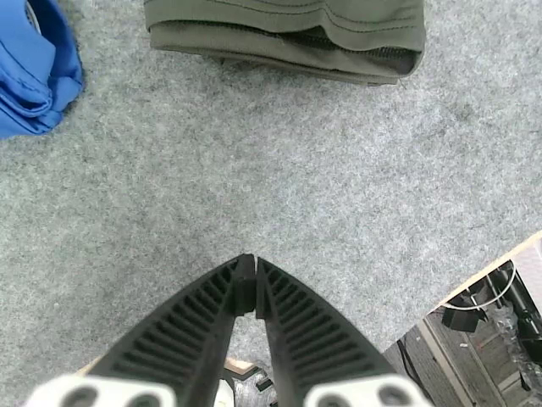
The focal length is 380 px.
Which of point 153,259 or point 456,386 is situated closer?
point 153,259

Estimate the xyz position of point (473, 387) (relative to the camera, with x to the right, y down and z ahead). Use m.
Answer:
(0.602, 0.566, 1.183)

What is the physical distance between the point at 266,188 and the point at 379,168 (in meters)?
0.075

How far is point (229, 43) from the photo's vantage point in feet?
0.640

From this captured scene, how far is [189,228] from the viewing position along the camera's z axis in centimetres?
23.2

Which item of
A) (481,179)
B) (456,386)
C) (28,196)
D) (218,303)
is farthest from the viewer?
(456,386)

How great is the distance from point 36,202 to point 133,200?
5.3cm

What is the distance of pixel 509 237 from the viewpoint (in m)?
0.267

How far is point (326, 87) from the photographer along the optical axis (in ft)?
0.777

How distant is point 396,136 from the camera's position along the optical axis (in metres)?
0.247

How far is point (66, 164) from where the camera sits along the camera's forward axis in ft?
0.719

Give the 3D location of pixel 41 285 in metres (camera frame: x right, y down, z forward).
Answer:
(-0.139, 0.048, 0.224)

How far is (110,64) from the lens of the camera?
0.216m

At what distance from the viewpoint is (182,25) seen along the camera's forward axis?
190 mm

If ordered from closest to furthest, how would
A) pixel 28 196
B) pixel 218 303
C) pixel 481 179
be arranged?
pixel 218 303 < pixel 28 196 < pixel 481 179

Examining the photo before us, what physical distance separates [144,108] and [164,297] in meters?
0.113

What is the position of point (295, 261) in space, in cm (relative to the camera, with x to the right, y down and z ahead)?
(1.0, 3.6, 24.1)

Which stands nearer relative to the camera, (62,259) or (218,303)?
(218,303)

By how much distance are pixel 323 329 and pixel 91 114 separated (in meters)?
0.188

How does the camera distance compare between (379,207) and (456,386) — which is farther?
(456,386)

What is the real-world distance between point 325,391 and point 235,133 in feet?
0.584

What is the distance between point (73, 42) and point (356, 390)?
0.219 metres

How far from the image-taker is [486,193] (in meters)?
0.260
